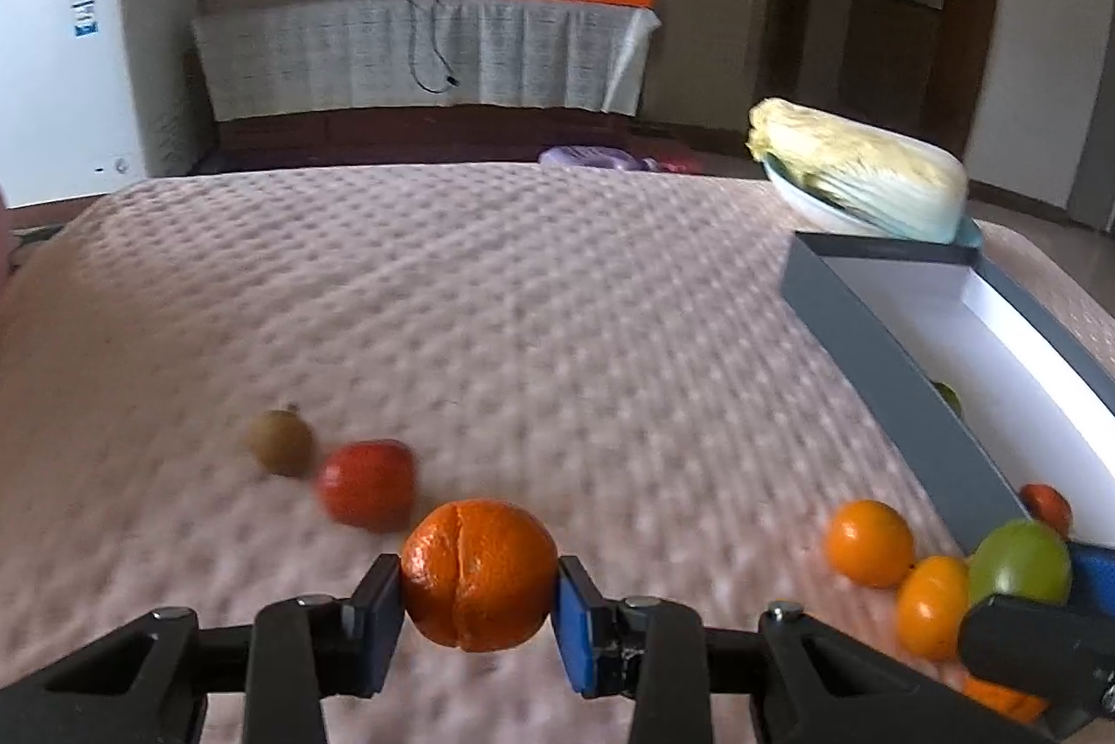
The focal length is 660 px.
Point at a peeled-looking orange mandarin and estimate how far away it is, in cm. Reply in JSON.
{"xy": [478, 572], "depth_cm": 13.5}
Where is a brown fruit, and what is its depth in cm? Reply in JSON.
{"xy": [279, 441], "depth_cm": 24.0}
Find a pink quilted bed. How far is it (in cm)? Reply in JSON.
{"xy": [391, 309], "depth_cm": 34.1}
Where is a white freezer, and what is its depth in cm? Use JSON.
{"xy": [35, 52], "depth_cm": 119.8}
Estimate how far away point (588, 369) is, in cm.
30.5
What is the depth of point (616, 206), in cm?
45.1
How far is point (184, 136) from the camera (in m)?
1.660
